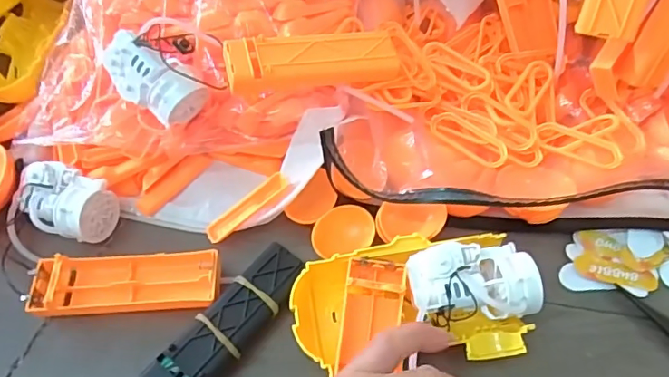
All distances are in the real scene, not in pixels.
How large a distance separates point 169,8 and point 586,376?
35.4 centimetres

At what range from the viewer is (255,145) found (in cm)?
34.2

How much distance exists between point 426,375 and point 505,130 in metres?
0.182

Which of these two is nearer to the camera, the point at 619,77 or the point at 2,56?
the point at 619,77

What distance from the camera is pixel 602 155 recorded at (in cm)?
32.3

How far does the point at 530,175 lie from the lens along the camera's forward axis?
1.053 feet

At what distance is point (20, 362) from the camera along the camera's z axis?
30.0cm

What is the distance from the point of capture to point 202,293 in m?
0.303

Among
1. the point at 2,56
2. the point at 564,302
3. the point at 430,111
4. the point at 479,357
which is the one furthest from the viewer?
the point at 2,56

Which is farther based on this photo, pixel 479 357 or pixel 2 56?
pixel 2 56

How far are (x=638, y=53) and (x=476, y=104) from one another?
10.2 cm

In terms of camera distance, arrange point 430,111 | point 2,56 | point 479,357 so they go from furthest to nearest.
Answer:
1. point 2,56
2. point 430,111
3. point 479,357

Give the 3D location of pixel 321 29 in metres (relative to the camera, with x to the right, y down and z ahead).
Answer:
(-0.009, -0.111, 0.352)

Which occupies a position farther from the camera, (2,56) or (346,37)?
(2,56)

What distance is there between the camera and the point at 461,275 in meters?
0.281

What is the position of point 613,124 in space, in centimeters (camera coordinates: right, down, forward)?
(18.5, -4.2, 33.5)

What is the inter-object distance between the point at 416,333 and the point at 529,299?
0.267 feet

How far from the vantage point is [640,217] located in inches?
13.27

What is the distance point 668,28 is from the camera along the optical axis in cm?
30.7

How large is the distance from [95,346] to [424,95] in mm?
268

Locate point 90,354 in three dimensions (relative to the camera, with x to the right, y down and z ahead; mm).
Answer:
(-146, 99, 302)

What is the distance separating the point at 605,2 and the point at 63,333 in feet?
1.240

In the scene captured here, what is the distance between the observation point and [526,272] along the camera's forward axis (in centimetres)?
27.6
